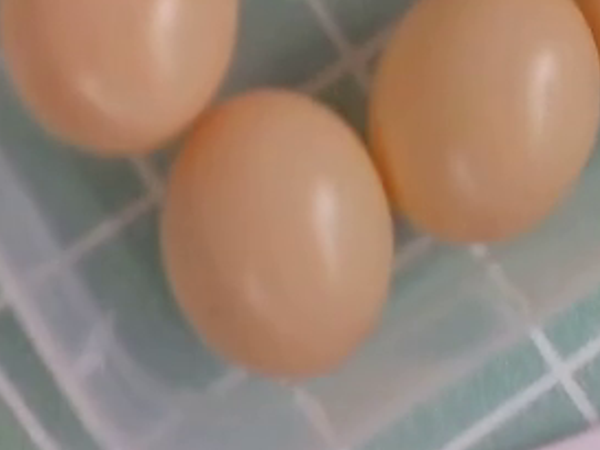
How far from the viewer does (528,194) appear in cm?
23.0

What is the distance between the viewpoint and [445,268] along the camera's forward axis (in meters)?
0.268

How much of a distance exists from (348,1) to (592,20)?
0.048 meters

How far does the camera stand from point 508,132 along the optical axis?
22.5 cm

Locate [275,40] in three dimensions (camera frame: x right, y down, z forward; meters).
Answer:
(-0.005, -0.036, 0.258)

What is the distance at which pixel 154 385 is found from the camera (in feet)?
0.872

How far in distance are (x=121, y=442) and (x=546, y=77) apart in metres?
0.098

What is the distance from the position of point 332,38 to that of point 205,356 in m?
0.068

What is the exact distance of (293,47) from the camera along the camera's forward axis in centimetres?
25.9

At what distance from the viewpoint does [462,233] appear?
0.776ft

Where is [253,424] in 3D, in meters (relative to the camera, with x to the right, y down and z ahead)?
(-0.009, 0.039, 0.262)

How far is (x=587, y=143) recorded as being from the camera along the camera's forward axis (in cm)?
23.3

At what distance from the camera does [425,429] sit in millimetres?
277

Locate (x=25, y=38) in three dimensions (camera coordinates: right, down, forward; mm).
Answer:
(-45, -31, 222)

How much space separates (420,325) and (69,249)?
0.232 feet

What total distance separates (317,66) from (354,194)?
0.134 ft

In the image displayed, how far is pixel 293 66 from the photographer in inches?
10.20

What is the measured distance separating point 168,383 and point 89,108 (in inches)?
2.67
